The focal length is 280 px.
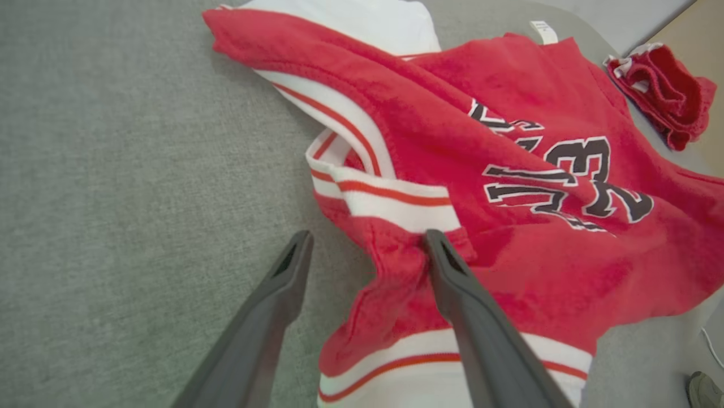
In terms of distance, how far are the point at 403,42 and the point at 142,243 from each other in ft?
0.609

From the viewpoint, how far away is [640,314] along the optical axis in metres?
0.170

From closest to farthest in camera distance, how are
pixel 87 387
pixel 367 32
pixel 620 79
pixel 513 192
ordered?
pixel 87 387 < pixel 513 192 < pixel 367 32 < pixel 620 79

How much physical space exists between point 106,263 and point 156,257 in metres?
0.015

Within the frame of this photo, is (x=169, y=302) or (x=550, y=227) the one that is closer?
(x=169, y=302)

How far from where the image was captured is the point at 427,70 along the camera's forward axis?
0.544 ft

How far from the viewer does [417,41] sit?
19.4 centimetres

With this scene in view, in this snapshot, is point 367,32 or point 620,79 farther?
point 620,79

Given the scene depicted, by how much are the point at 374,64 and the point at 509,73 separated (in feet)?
0.347

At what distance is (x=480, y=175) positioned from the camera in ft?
0.499

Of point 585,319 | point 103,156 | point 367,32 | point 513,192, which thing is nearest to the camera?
point 103,156

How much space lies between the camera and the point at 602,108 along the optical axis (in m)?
0.219

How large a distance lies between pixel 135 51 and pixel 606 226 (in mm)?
290

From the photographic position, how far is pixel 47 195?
3.75 inches

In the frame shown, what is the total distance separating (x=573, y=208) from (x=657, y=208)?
0.094 m

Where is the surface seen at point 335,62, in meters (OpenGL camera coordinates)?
(-0.012, 0.061, -0.126)

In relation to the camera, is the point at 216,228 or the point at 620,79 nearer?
the point at 216,228

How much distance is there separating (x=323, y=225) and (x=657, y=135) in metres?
0.423

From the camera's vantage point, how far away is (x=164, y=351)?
8.9 cm

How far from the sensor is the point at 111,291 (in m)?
0.090

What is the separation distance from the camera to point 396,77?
132mm

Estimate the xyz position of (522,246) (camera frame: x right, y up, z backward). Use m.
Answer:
(0.074, -0.023, -0.127)

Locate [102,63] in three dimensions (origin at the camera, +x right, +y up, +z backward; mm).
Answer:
(-120, 62, -125)
